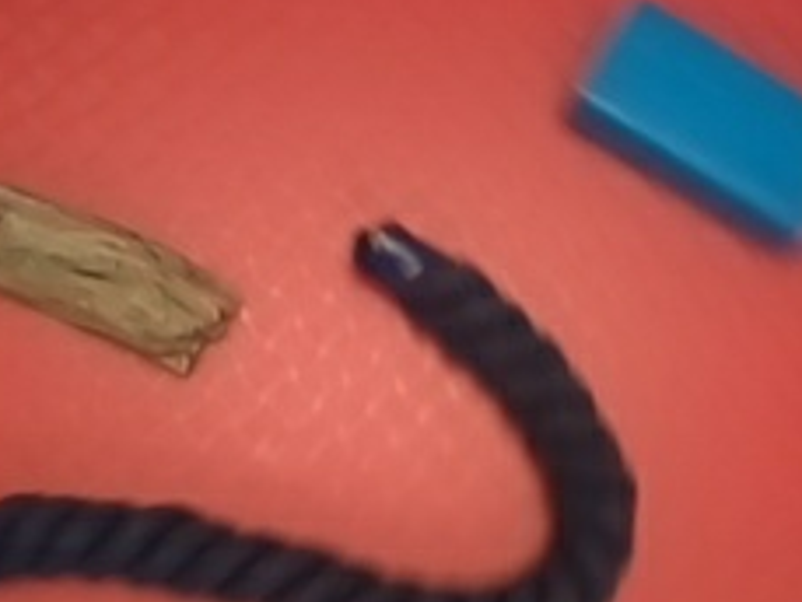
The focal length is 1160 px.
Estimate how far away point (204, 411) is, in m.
0.25
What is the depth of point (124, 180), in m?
0.25
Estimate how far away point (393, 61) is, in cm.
26.2
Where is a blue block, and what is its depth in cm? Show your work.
Location: (674, 103)
Endpoints: (682, 187), (754, 67)
Size in pixels = sqrt((754 - 682)^2 + (187 - 67)^2) = 140 px
True size ≈ 3.2 cm
Distance = focal length * true size / size in pixels = 1160 * 3.2 / 140 = 26.5 cm
